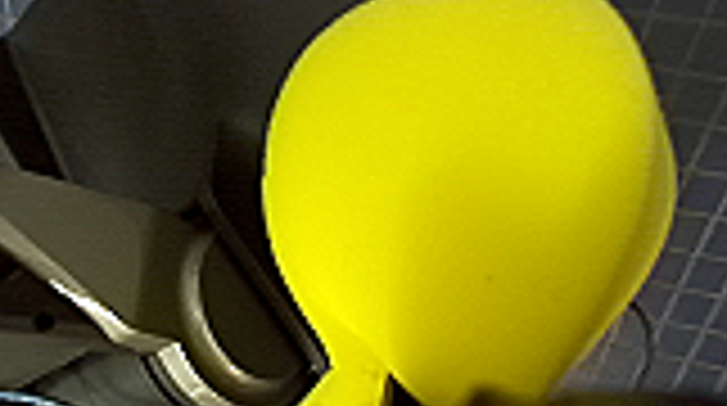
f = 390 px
The distance from the camera to the surface at (110, 119) exceeds that to the surface at (83, 290) by 15.4 cm.
Of the surface at (209, 223) and the surface at (679, 137), the one nearer the lens is the surface at (209, 223).
Looking through the camera, the surface at (724, 372) is about 54.1 cm away.
The camera is separated from the surface at (200, 124) by 28.3 cm.
The estimated depth of the surface at (246, 137) from the camera is 25.5 cm.
